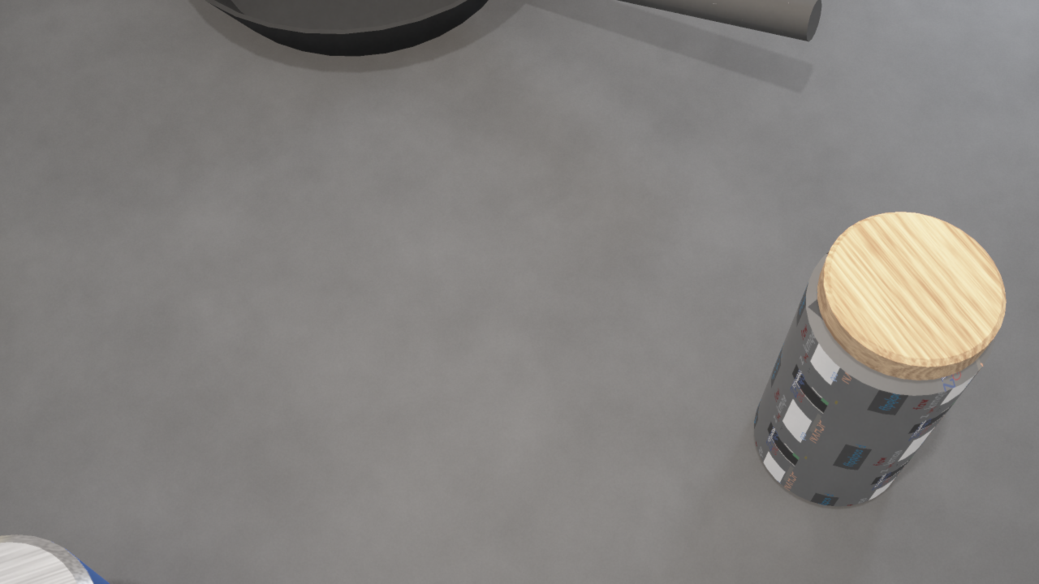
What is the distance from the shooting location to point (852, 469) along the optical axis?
1.537 feet

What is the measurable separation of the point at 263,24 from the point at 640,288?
25.0 cm

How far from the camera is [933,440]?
530 mm

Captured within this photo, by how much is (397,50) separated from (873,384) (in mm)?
367

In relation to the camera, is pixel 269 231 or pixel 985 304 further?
pixel 269 231

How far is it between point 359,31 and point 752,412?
289 mm

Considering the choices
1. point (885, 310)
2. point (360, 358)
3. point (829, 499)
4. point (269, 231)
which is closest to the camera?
point (885, 310)

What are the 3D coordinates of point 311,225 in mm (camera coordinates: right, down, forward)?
(-111, -36, 598)

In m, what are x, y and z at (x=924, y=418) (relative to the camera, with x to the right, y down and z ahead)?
(0.154, 0.048, 0.425)

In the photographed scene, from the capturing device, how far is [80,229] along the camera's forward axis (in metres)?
0.600

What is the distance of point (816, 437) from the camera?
0.459 meters

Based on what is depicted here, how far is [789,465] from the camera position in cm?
49.5

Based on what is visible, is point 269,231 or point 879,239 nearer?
point 879,239

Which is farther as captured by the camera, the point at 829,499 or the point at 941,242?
the point at 829,499

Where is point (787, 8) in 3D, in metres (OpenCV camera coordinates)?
(0.137, -0.145, 0.571)

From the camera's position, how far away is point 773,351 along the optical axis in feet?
1.820

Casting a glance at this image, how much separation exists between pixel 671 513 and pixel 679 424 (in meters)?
0.044

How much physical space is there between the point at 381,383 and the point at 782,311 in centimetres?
20.5

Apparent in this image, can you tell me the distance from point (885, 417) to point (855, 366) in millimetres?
30

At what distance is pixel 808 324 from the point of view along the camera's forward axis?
1.373 feet

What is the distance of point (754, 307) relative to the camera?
56.7cm

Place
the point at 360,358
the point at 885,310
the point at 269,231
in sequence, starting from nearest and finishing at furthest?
the point at 885,310 < the point at 360,358 < the point at 269,231

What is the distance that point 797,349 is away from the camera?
43.7 cm
